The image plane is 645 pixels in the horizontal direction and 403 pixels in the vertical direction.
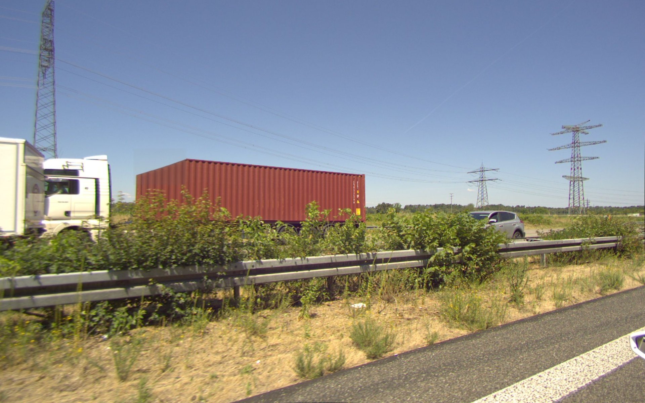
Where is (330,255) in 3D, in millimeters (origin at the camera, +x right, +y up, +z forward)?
(86, -730, 4866)

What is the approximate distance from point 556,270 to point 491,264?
240 centimetres

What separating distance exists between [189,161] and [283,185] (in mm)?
4781

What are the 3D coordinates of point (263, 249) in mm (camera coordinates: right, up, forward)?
(-827, -581, 4443)

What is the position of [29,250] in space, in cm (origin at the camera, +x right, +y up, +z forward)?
(-327, -49, 367)

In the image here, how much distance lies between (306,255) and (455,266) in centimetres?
288

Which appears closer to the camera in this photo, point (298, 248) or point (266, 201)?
point (298, 248)

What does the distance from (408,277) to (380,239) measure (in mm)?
825

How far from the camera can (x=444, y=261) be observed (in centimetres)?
606

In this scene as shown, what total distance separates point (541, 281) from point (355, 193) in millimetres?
13863

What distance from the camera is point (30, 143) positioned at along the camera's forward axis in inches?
369

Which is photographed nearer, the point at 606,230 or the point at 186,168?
the point at 606,230

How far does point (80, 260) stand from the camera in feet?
11.6

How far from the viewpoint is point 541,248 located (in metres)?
7.99

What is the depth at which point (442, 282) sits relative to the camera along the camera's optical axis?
552 centimetres

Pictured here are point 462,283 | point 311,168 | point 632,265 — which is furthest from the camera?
point 311,168

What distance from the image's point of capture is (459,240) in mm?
6278

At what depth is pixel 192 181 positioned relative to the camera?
50.1 feet

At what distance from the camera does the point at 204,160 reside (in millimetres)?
15575

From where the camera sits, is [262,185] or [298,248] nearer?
[298,248]

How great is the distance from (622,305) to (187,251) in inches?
253

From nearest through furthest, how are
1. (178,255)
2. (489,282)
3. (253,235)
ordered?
(178,255) < (253,235) < (489,282)

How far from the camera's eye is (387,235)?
5.90 meters
